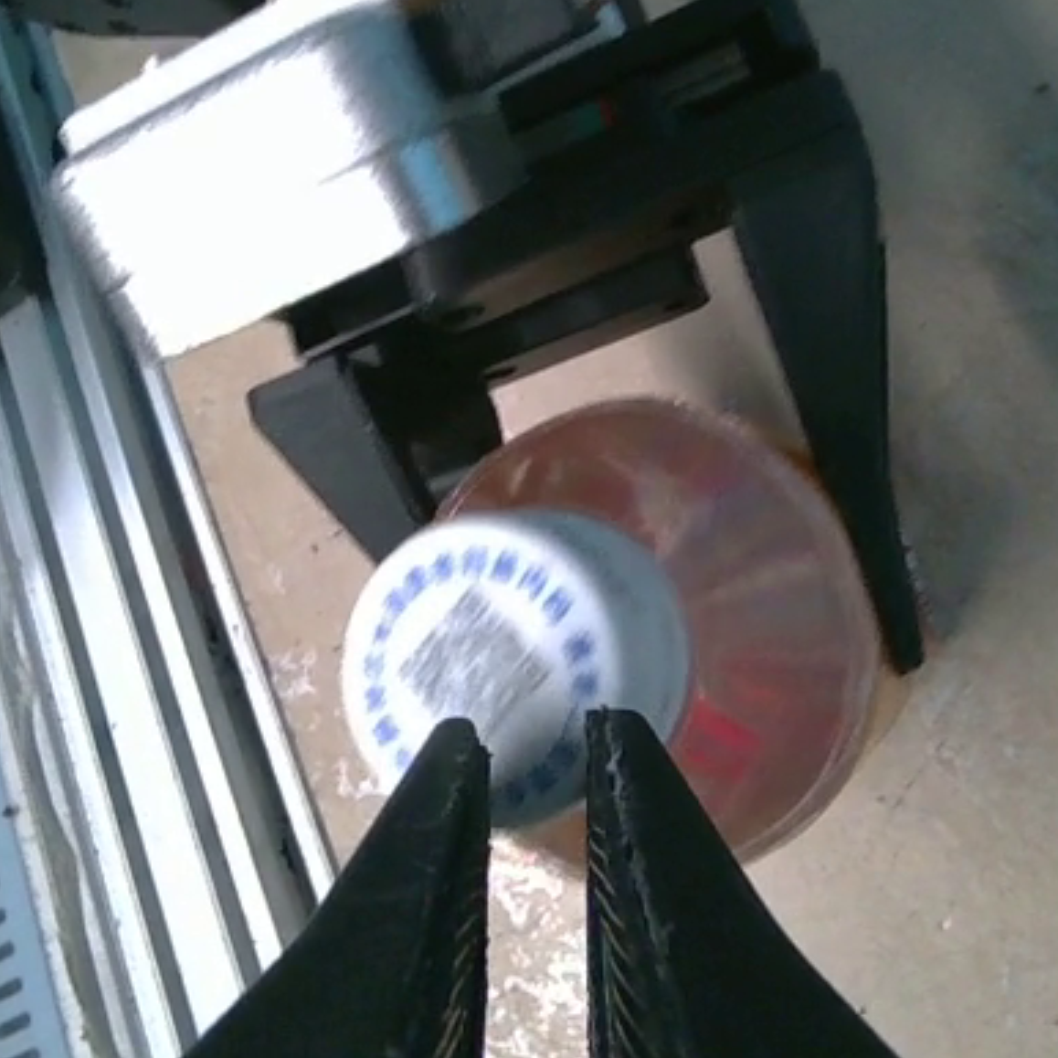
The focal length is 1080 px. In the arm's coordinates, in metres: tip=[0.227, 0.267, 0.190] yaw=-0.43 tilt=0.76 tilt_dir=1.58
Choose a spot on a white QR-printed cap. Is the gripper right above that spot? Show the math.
White QR-printed cap: at (513, 623)
Going straight down, the gripper lands at: (540, 771)
Offset right in the image ~ -0.001 m
Offset up in the image ~ 0.013 m
Image right, in the arm's axes = (cos(yaw), sin(yaw)) = (cos(-0.43), sin(-0.43)) = (0.909, -0.417)
Image up, in the arm's axes = (-sin(yaw), cos(yaw)) = (0.417, 0.909)
Move = offset right * image right + offset up * image up = -0.001 * (0.909, -0.417) + 0.013 * (0.417, 0.909) = (0.005, 0.012) m
New position = tip + move = (0.227, 0.267) + (0.005, 0.012) = (0.232, 0.279) m
Length of the move = sqrt(0.005**2 + 0.012**2) = 0.013 m
Lined up (within 0.02 m)? 0.013 < 0.02, so yes
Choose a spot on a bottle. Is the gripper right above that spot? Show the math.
Bottle: at (703, 576)
Going straight down, the gripper lands at: (540, 771)
Offset right in the image ~ 0.007 m
Offset up in the image ~ 0.018 m
Image right, in the arm's axes = (cos(yaw), sin(yaw)) = (cos(-0.43), sin(-0.43)) = (0.909, -0.417)
Image up, in the arm's axes = (-sin(yaw), cos(yaw)) = (0.417, 0.909)
Move = offset right * image right + offset up * image up = 0.007 * (0.909, -0.417) + 0.018 * (0.417, 0.909) = (0.014, 0.013) m
New position = tip + move = (0.227, 0.267) + (0.014, 0.013) = (0.241, 0.280) m
Length of the move = sqrt(0.014**2 + 0.013**2) = 0.019 m
Lined up (within 0.02 m)? 0.019 < 0.02, so yes
